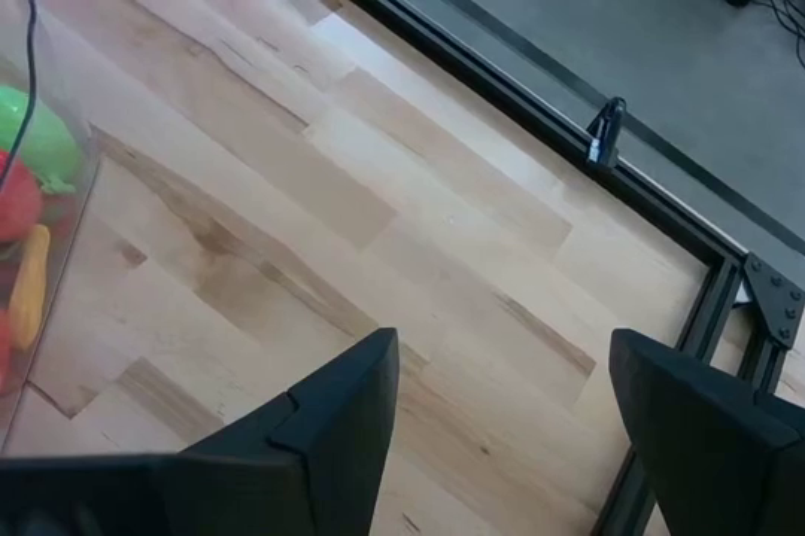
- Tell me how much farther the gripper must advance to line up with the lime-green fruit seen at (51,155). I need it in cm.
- 20.5cm.
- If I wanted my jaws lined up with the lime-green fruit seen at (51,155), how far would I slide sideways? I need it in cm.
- 27.1cm left.
